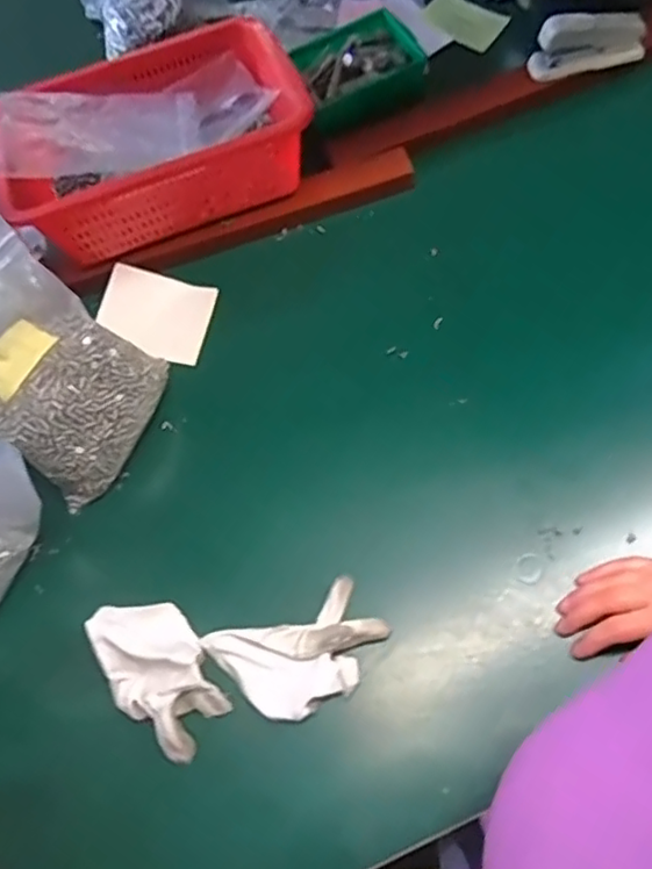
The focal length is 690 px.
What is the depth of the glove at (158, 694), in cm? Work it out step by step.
Opposite edges: (111, 606), (189, 763)
Physical span ≈ 14.1 cm
Span in the image = √((189 − 111)² + (763 − 606)²) = 175 px
Depth = focal length × physical span / span in the image = 690 × 14.1 / 175 = 55.6 cm
